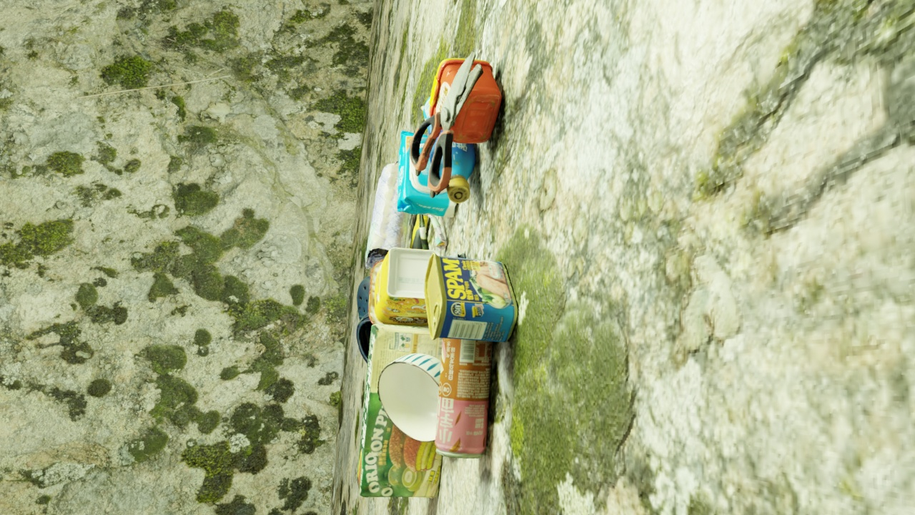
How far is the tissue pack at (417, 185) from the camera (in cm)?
101.7
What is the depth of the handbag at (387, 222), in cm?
127.8
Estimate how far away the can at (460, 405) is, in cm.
74.0
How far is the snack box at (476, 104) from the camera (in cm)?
83.6
